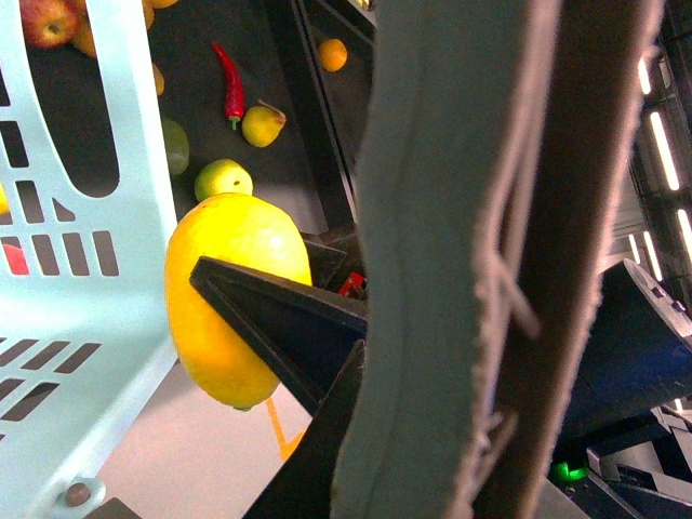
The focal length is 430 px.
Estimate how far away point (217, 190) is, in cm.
62.5
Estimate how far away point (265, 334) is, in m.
0.119
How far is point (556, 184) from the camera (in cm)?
6.3
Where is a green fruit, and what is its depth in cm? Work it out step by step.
Position in the image: (222, 178)
Edges: (194, 182), (250, 175)
Apparent size = sqrt((250 - 194)^2 + (182 - 175)^2) = 56 px
Real size ≈ 8.3 cm
Depth = focal length * real size / apparent size = 430 * 8.3 / 56 = 63.7 cm
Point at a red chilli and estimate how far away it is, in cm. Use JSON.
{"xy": [229, 81], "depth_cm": 75.4}
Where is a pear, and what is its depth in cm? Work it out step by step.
Position in the image: (262, 123)
Edges: (252, 145), (271, 107)
Apparent size = sqrt((271 - 252)^2 + (145 - 107)^2) = 42 px
Real size ≈ 7.6 cm
Depth = focal length * real size / apparent size = 430 * 7.6 / 42 = 77.8 cm
